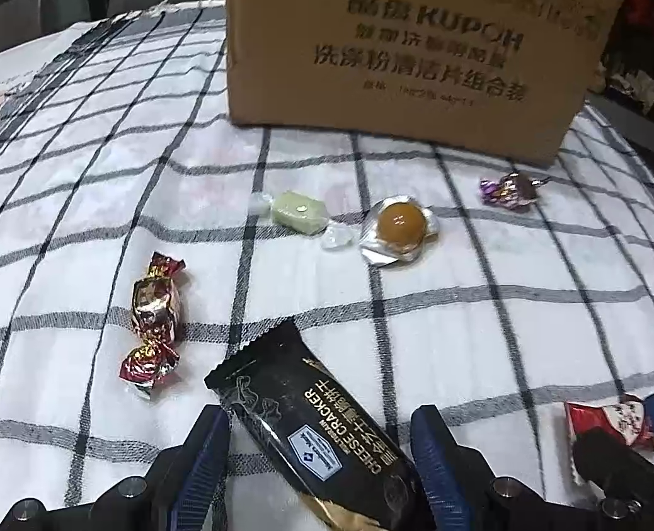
> what depth is the black cheese cracker pack at (320, 443) at
114mm
> The checked tablecloth at (512, 327) is less than 65mm from camera, true?
Nope
> Is distance camera to the spot at (467, 262) smaller than 400mm?
Yep
> Who is nearer to the camera, the spot at (409, 179) or the spot at (184, 239)?
The spot at (184, 239)
> Please report the distance between the lens and the spot at (234, 57).
202mm
